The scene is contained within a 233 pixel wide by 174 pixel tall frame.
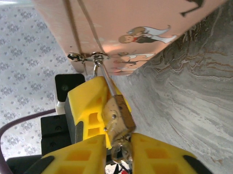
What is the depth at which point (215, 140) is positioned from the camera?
0.116 m

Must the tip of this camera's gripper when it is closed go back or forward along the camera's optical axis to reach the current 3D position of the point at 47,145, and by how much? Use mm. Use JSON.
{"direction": "forward", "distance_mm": 48}

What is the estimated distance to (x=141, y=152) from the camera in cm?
6.8

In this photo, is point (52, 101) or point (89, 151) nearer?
point (89, 151)

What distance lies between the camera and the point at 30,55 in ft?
2.157

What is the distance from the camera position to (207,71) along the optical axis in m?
0.113

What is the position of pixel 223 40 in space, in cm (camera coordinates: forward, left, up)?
(9.6, -7.2, 3.2)

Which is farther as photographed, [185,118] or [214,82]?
[185,118]

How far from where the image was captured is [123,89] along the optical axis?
0.442 m

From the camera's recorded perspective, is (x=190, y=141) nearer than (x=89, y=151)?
No

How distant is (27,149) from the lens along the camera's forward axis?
0.623m

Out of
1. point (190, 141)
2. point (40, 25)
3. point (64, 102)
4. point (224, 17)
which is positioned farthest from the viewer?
point (40, 25)

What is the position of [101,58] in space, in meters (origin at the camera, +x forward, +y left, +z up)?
(0.135, 0.015, 0.027)

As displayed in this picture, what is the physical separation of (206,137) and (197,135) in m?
0.012

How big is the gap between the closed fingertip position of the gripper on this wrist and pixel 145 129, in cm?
21.0

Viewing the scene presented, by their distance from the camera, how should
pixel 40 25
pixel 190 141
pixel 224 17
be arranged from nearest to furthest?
pixel 224 17, pixel 190 141, pixel 40 25

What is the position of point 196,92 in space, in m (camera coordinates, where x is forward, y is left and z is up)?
(0.129, -0.072, -0.005)

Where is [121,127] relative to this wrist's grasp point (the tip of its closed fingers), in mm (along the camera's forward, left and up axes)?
(-9, -2, 11)

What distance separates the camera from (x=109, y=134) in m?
0.093

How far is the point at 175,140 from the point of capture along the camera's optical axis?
179 millimetres

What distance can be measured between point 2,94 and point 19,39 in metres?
0.263

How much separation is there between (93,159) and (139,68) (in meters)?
0.220

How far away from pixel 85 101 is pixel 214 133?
10.7 centimetres

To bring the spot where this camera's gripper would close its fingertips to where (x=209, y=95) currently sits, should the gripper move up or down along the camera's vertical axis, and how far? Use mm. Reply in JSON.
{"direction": "up", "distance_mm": 29}

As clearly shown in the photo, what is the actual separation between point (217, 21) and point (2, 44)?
0.815 m

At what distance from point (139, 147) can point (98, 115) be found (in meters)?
0.041

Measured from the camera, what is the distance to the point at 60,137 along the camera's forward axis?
0.490ft
